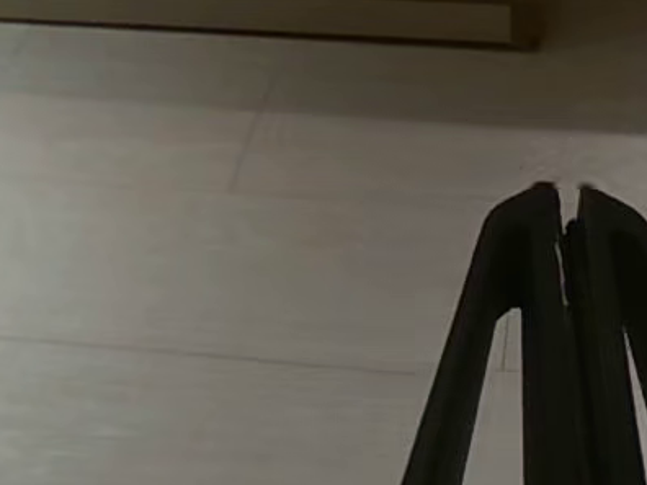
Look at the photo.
Prompt: Estimate how far from the lens pixel (84,204) is. Tell me briefly.
Response: 1.081 meters, roughly.

Prompt: Estimate how far from the lens pixel (82,355) is. Tell me briefly.
Response: 0.954 meters, roughly.

Prompt: Estimate how far from the lens pixel (195,342) is. Tell me briefly.
Response: 0.950 meters, roughly.

Prompt: Estimate how far from the lens pixel (593,151) is. Tell me briefly.
Response: 1.049 meters, roughly.

Prompt: Estimate how far from the lens pixel (229,425) is. Tell me briefly.
Response: 0.887 meters, roughly.

